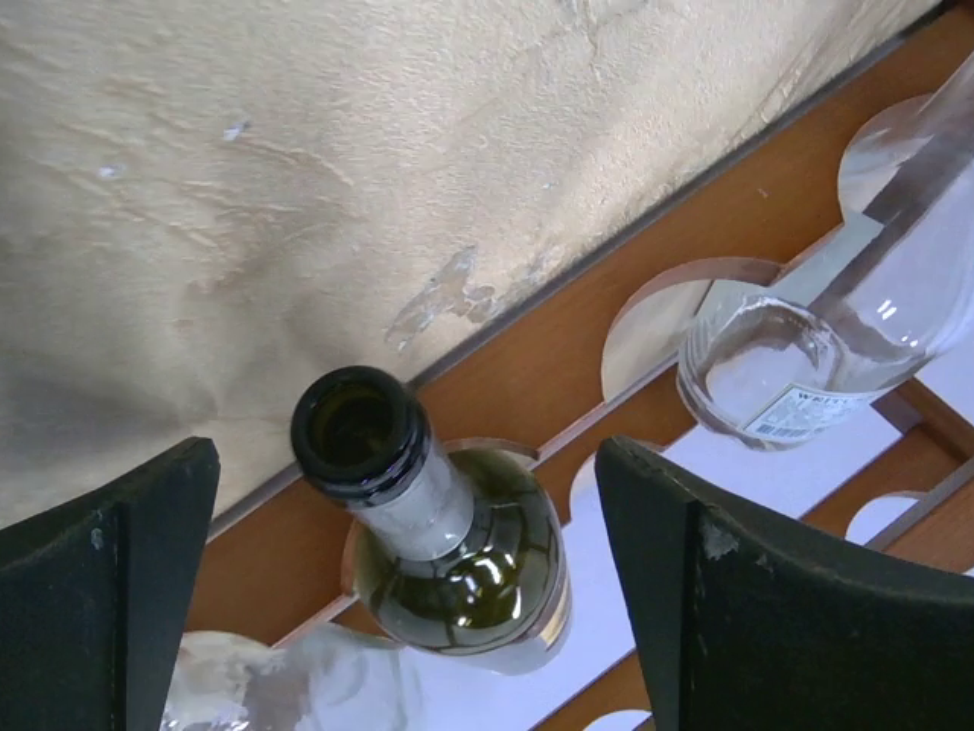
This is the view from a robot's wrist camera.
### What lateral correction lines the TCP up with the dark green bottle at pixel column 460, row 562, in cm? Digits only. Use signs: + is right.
1.6

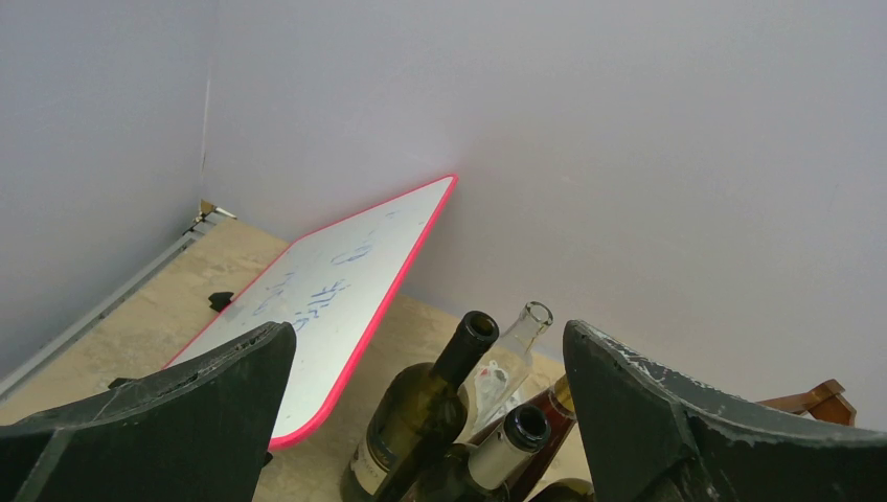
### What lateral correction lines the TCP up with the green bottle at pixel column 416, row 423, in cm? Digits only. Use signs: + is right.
-2.0

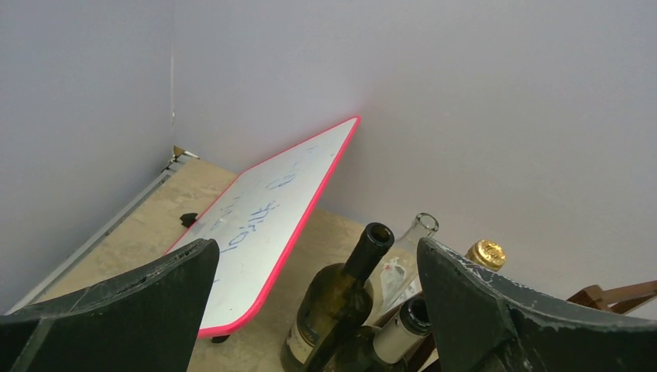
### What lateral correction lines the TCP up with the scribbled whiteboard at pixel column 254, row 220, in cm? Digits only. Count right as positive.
-9.0

